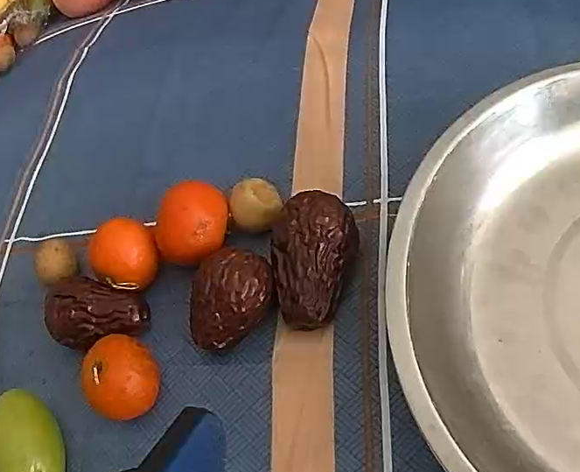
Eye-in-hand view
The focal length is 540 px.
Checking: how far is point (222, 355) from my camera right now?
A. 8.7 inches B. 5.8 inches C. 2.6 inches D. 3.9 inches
A. 8.7 inches
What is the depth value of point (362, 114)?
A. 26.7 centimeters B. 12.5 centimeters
A. 26.7 centimeters
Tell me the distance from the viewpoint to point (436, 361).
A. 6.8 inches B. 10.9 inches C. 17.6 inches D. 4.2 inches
A. 6.8 inches
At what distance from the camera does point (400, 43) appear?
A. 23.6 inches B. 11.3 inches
B. 11.3 inches
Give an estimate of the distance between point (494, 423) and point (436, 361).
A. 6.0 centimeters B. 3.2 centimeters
B. 3.2 centimeters
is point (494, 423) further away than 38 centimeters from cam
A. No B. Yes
A. No
